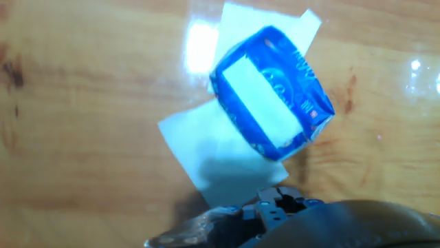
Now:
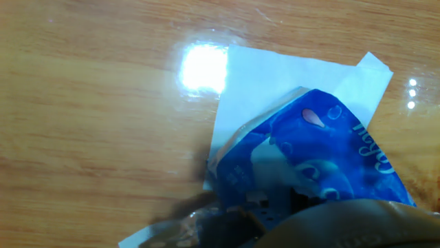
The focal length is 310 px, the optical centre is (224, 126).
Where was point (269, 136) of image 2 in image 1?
[246, 52]
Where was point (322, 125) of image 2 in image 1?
[275, 49]
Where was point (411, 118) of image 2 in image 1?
[332, 51]
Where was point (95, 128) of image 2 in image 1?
[143, 52]
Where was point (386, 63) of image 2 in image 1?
[318, 16]
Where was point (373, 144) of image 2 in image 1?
[304, 62]
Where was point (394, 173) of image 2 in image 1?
[316, 78]
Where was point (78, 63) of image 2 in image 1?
[133, 11]
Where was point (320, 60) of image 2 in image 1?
[278, 13]
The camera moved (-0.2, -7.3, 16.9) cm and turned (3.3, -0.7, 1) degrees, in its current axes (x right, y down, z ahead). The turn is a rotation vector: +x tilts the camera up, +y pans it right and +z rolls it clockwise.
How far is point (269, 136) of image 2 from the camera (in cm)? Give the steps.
Same point in image 1: (246, 52)
Lens distortion: small
Without the rotation = (246, 52) rotated by (-3.3, 0.7, -1) degrees = (248, 70)
Disparity in y = 70 - 136 = -66 px
Pixels from centre = 70 - 126 = -56 px
Depth = (focal length * move down - pixels from centre * move ahead) / disparity = (310 * (-7.3) - (-56) * 16.9) / (-66) = (-2263 - (-946.4)) / (-66) = -1316.6 / (-66) = 19.9 cm
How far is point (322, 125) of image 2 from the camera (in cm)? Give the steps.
Same point in image 1: (275, 49)
Lens distortion: small
Without the rotation = (275, 49) rotated by (-3.3, 0.7, -1) degrees = (277, 67)
Disparity in y = 67 - 125 = -58 px
Pixels from centre = 67 - 126 = -59 px
Depth = (focal length * move down - pixels from centre * move ahead) / disparity = (310 * (-7.3) - (-59) * 16.9) / (-58) = (-2263 - (-997.1)) / (-58) = -1265.9 / (-58) = 21.8 cm
